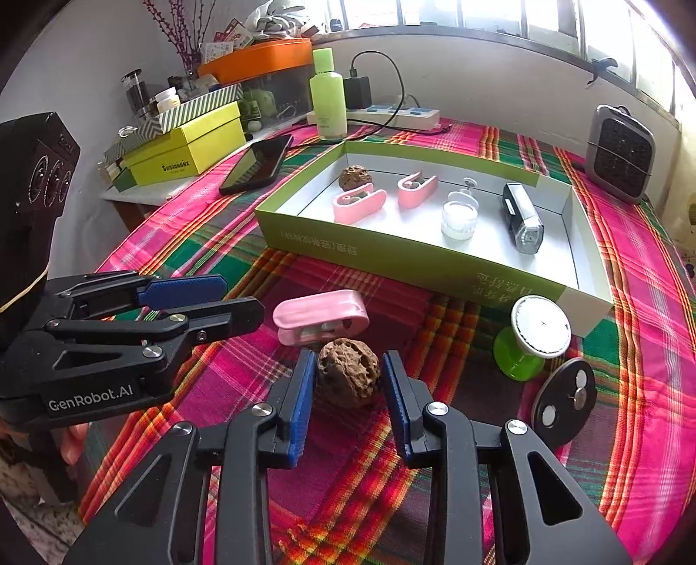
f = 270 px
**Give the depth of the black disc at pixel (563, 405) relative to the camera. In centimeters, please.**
about 8.2 cm

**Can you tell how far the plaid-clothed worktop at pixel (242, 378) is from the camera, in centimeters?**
about 13.6 cm

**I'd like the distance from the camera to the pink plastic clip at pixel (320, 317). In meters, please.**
about 0.129 m

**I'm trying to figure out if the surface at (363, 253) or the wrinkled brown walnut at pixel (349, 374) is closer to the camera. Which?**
the wrinkled brown walnut at pixel (349, 374)

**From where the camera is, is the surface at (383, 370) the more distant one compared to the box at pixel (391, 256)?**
no

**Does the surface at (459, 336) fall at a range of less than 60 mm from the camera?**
no

